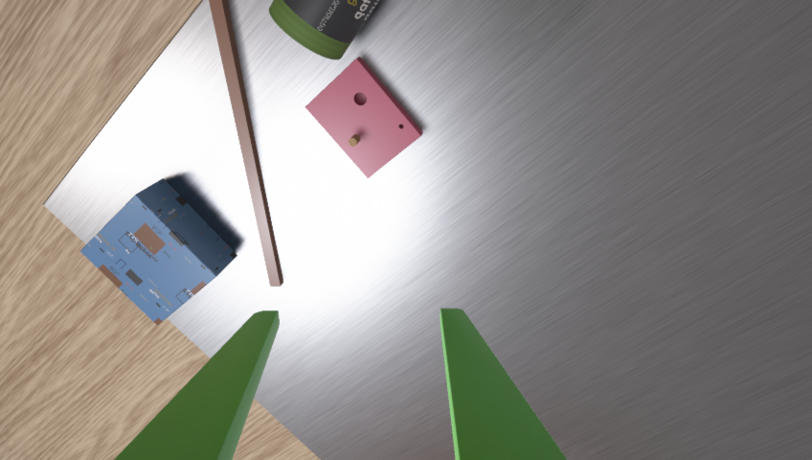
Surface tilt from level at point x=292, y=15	13°
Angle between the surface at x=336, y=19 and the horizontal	37°
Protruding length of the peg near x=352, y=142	0.011 m
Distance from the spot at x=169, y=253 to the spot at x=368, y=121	0.218 m
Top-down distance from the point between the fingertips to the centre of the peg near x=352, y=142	0.117 m
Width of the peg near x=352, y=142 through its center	0.007 m
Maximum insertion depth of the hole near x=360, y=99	0.007 m
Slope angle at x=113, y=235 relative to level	0°
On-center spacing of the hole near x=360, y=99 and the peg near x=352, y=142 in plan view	0.033 m
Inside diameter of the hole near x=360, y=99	0.011 m
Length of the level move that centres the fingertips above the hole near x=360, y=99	0.099 m
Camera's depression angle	63°
